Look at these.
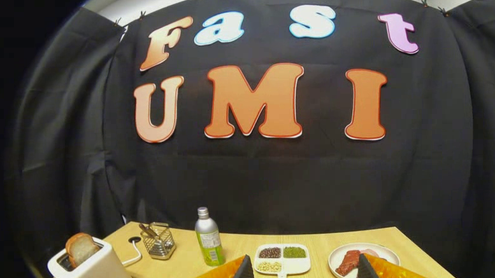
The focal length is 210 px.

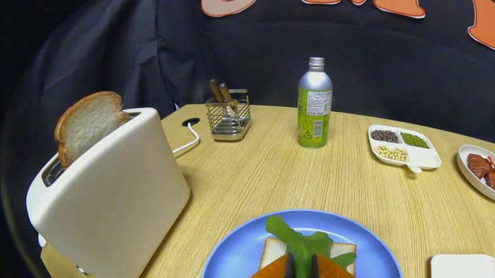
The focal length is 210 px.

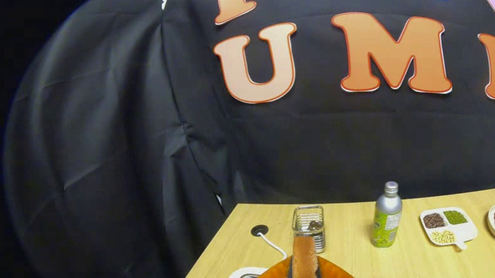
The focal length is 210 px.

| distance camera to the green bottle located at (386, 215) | 34 cm |
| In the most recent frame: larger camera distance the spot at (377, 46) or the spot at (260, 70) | The spot at (260, 70) |
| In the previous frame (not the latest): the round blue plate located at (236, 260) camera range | 19 cm |
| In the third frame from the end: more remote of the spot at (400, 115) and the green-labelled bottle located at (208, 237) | The spot at (400, 115) |
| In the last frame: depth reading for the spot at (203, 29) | 76 cm |
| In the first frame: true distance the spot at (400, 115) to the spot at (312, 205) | 53 cm |
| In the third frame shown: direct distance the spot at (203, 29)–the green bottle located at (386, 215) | 97 cm |
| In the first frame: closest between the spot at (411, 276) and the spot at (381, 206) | The spot at (411, 276) |
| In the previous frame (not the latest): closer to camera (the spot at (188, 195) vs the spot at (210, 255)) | The spot at (210, 255) |
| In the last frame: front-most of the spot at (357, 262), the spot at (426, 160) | The spot at (357, 262) |
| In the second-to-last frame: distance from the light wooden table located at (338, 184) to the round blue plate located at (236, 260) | 21 cm |
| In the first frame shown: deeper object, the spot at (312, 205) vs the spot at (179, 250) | The spot at (312, 205) |
